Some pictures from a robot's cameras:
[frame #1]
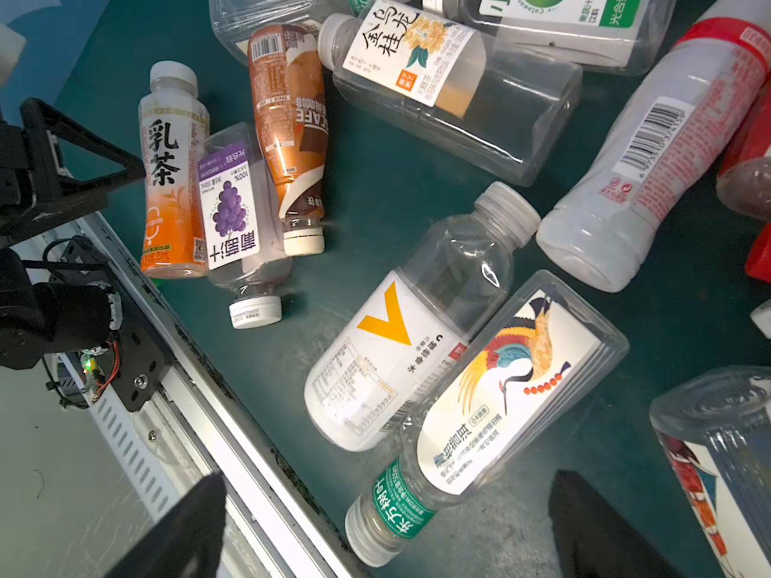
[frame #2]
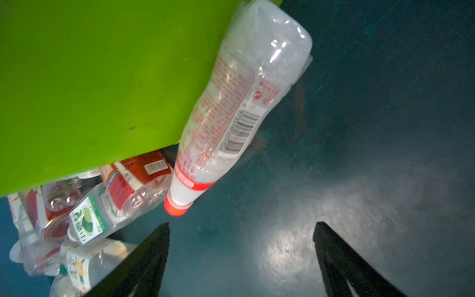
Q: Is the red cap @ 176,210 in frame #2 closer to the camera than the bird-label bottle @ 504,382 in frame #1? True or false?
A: true
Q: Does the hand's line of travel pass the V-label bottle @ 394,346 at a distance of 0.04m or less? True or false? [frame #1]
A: false
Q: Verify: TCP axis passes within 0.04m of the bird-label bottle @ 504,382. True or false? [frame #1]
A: false
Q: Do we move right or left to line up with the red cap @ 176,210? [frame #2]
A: left
